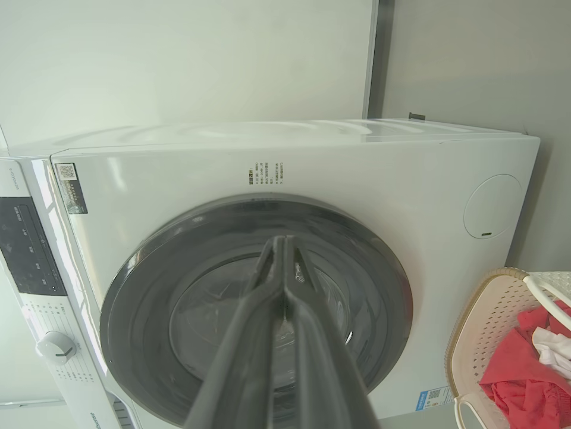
Tell me how far into the scene the surface at <525, 288> sits, measured from the camera. Use mm. Digits only.

412

Is the surface at <451, 154> more distant from the camera than 300 mm? Reply YES or NO.

YES

What's the distance to the surface at <354, 313> from the camera position? Use mm. Digits only.

477

Determine the distance from the surface at <337, 103> to the surface at <451, 154>. Use mm. Digits only.

652

Tell me how far into the scene the surface at <493, 243> sits, measured from the camera. Use mm. Digits only.

488

For this image, determine the depth of the surface at <564, 222>. Use mm. Digits only.

433

Please compute the straight-line distance between the surface at <525, 288> and the surface at <564, 222>. Use mm. Digits only.

127

